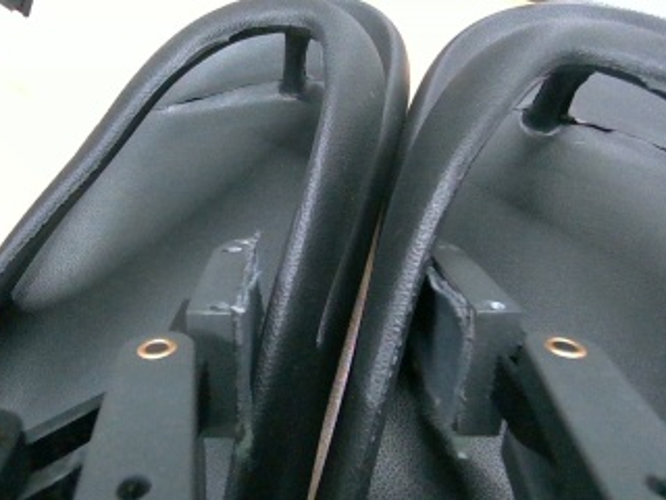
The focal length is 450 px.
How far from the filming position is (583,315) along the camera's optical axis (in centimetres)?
10.3

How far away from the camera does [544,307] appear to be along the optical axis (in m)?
0.103

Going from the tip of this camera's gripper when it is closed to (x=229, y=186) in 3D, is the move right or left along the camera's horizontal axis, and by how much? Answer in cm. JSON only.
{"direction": "left", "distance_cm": 3.3}

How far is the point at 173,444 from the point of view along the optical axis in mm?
51

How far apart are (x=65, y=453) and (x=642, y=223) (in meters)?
0.152

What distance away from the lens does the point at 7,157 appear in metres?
0.195

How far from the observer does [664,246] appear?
133mm

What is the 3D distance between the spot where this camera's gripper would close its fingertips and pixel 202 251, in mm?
40

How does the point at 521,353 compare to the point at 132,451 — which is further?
the point at 521,353

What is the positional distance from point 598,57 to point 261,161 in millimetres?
98

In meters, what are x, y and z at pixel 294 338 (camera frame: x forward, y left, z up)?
(0.079, 0.007, -0.015)

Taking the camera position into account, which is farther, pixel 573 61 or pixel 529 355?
pixel 573 61

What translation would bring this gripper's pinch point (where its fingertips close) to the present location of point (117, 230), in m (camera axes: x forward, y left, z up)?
(0.019, 0.065, 0.012)

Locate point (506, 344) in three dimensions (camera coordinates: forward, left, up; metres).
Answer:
(0.075, -0.028, -0.015)

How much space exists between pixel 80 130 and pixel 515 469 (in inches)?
8.39

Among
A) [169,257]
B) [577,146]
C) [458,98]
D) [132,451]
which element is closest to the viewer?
[132,451]

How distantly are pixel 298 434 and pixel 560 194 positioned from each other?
11.0 cm

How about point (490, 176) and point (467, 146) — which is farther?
point (490, 176)

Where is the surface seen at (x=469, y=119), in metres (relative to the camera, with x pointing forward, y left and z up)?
(0.084, -0.024, 0.023)

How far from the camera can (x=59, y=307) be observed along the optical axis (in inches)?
4.98

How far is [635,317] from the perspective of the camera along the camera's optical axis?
125mm

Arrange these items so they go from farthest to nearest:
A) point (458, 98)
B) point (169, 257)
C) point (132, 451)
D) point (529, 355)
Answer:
point (169, 257) > point (458, 98) > point (529, 355) > point (132, 451)

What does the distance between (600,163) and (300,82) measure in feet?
0.334

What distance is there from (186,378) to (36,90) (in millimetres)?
229

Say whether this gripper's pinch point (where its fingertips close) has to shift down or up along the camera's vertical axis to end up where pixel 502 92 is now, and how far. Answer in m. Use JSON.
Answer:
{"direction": "up", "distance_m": 0.035}

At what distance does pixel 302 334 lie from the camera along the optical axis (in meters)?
0.079

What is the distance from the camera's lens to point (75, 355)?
110mm
